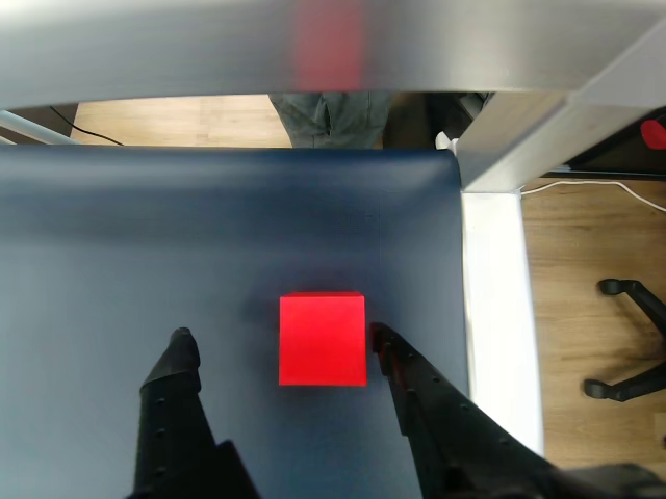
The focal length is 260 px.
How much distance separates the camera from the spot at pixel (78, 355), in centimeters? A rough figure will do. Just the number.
16
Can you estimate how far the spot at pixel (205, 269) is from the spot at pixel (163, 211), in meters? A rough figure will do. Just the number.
0.05
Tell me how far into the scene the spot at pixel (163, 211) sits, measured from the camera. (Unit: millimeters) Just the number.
164
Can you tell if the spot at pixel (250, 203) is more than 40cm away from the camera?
no
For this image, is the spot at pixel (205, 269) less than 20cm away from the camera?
yes
